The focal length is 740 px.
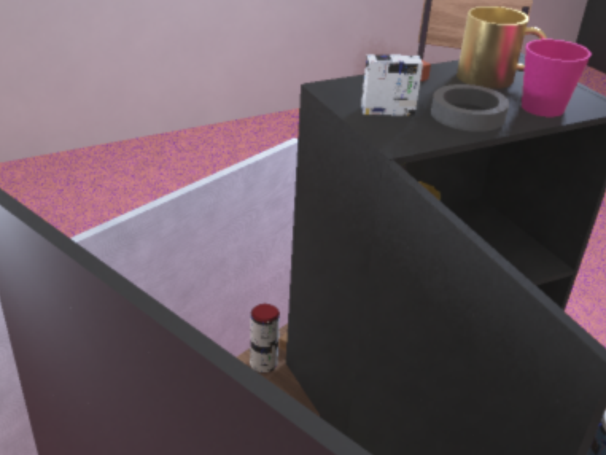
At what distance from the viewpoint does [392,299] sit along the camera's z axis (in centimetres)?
97.2

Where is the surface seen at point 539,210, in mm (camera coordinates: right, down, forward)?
(402, -27, 1284)

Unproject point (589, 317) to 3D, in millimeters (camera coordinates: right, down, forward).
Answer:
(1033, 327, 2714)

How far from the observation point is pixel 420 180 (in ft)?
4.364

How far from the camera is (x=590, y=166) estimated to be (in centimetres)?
116.5

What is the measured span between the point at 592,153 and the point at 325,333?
0.497m

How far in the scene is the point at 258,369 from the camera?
4.561 ft

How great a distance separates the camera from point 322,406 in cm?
129.7

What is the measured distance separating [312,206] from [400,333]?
28.4 centimetres

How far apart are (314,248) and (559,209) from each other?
1.344ft

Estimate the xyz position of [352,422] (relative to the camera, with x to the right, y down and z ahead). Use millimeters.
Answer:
(79, 311, 1169)

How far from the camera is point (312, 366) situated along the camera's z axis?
4.266 ft

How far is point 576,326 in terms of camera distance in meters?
0.677

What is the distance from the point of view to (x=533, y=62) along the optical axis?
102.9 centimetres

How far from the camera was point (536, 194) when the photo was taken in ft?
4.213
